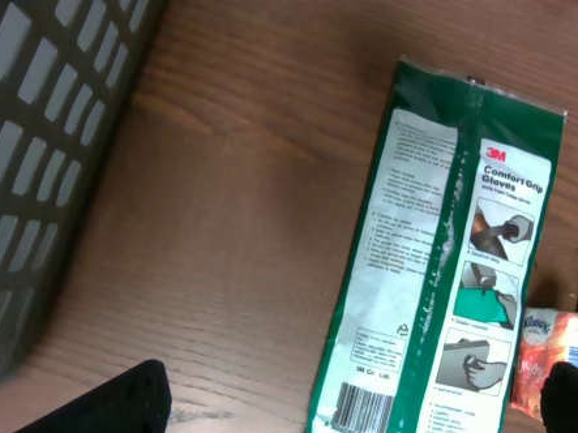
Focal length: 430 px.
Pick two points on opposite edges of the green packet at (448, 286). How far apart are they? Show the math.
Actual span ≈ 13.3 cm
Endpoints: (347, 263), (522, 304)
Apparent span = √((522 - 347)² + (304 - 263)²) = 180 px
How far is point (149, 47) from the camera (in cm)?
29.5
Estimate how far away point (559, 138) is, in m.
0.334
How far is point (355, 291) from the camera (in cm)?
29.0
